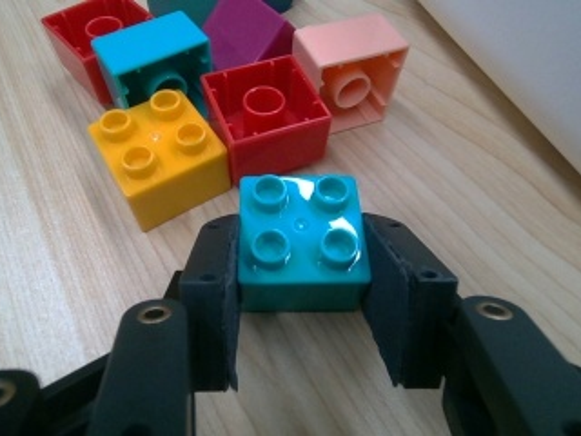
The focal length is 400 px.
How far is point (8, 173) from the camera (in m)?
0.130
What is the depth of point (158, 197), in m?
0.111
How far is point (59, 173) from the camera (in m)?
0.131
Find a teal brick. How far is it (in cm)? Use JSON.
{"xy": [304, 266], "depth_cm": 8.4}
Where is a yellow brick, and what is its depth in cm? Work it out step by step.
Location: (162, 149)
Opposite edges: (138, 105), (192, 206)
Span in pixels = sqrt((192 - 138)^2 + (206 - 105)^2) = 115 px
Real span ≈ 3.5 cm
Depth = focal length * real span / span in pixels = 400 * 3.5 / 115 = 12.2 cm
